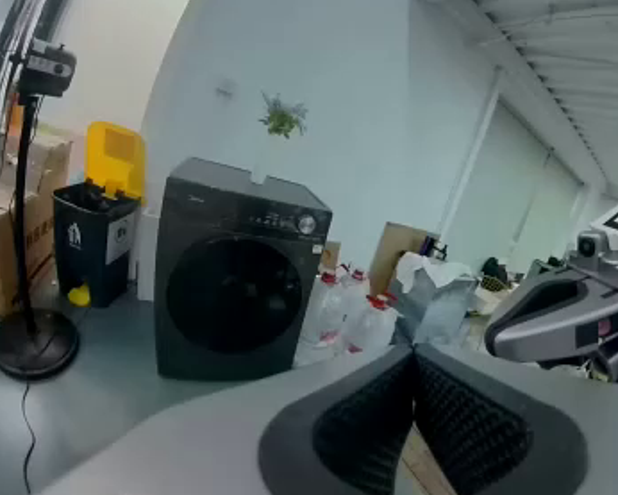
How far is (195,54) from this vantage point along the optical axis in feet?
4.18

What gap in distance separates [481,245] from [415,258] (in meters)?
1.44

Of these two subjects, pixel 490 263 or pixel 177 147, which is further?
pixel 490 263

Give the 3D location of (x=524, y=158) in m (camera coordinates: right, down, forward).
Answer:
(2.568, -1.106, 2.465)

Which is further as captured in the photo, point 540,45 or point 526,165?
point 526,165

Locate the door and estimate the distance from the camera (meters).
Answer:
(225, 292), 1.033 meters

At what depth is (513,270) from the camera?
325.4 centimetres

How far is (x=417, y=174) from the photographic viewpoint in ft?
6.40

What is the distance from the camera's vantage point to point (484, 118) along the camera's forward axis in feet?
6.21

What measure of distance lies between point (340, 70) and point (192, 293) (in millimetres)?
1452

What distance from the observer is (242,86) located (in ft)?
4.61

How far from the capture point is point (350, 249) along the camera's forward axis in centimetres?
203.1

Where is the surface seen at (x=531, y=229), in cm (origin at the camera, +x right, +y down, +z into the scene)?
(323.9, -21.2, 307.4)

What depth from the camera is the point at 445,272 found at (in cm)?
174.9

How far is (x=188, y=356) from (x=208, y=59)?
140.1cm

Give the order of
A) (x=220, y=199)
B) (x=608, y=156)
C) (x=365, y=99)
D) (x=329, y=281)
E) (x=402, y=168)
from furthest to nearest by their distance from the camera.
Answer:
(x=608, y=156), (x=402, y=168), (x=365, y=99), (x=329, y=281), (x=220, y=199)

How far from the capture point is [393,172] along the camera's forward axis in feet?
6.18

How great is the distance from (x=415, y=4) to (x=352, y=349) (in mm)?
2305
